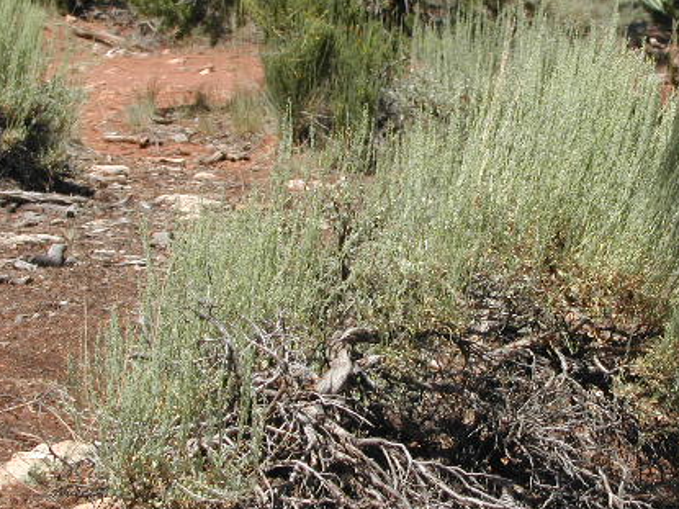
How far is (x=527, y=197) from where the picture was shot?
388 cm

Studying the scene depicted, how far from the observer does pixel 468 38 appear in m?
8.35

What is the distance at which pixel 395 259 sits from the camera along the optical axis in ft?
12.2

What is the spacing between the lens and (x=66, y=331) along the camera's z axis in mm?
5267

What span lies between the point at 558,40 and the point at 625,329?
7.82ft

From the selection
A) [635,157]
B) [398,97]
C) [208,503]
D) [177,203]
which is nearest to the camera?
[208,503]

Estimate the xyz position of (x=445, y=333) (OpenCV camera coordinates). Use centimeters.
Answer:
(30, 22, 370)

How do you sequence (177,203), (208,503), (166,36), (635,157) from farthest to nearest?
(166,36) → (177,203) → (635,157) → (208,503)

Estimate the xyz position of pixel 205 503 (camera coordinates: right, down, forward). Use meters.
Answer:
(-0.34, 0.62, 3.29)

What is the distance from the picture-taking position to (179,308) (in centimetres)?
350

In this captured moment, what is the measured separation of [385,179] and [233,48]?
8.04 meters

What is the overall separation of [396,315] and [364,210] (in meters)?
0.46

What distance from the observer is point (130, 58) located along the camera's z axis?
479 inches

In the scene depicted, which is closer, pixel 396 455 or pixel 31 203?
pixel 396 455

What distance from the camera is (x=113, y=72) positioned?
11.3m

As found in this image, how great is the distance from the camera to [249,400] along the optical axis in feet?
11.1

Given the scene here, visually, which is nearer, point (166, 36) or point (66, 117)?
point (66, 117)

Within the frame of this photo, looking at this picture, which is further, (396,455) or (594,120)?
(594,120)

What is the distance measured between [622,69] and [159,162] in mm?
4334

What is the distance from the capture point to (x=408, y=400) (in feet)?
12.2

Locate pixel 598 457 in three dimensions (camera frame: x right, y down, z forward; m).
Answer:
(0.76, 0.59, 3.79)

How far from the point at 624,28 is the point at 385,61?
2157mm

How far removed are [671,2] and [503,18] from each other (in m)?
2.34
